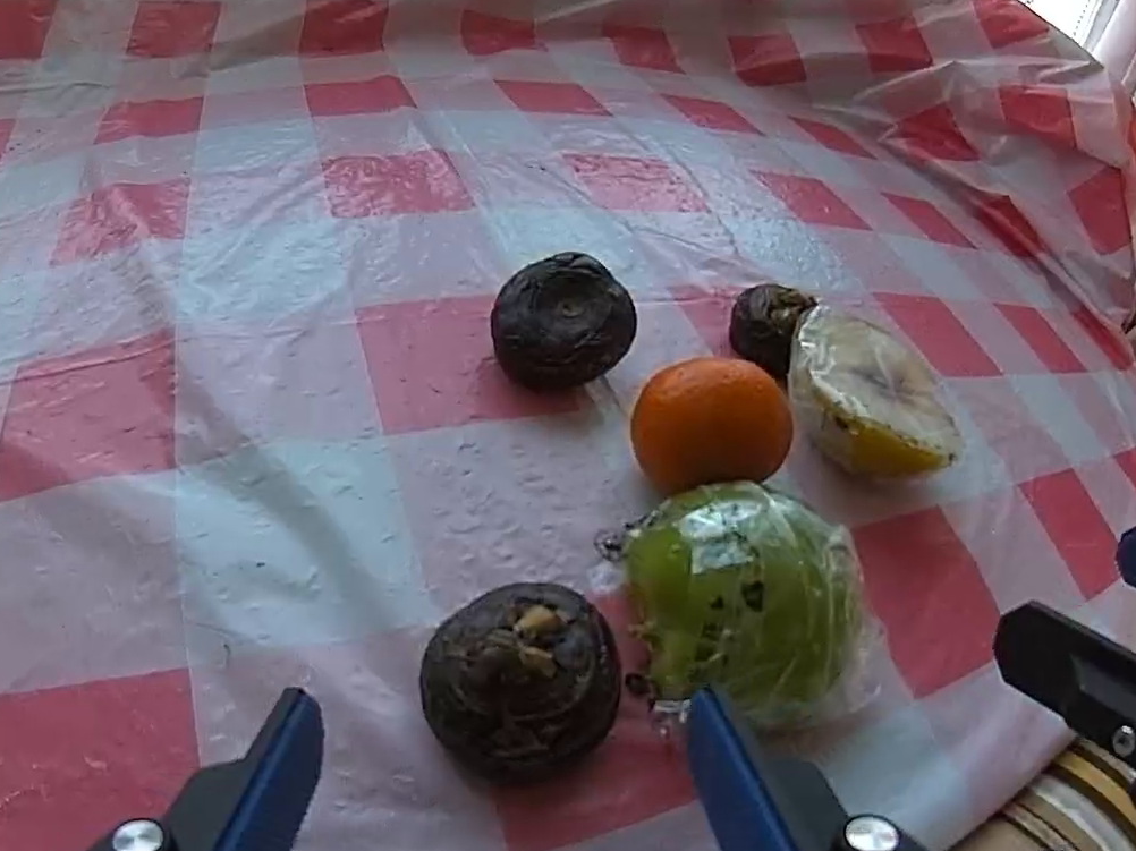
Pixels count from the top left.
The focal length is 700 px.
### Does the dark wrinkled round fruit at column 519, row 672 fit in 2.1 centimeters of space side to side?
no

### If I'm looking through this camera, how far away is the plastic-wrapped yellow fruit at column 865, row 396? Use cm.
17.8 centimeters

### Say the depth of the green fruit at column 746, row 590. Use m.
0.130 meters

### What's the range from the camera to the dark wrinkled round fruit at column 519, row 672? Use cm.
12.4 centimeters

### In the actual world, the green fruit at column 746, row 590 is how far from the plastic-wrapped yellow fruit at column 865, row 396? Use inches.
3.5 inches

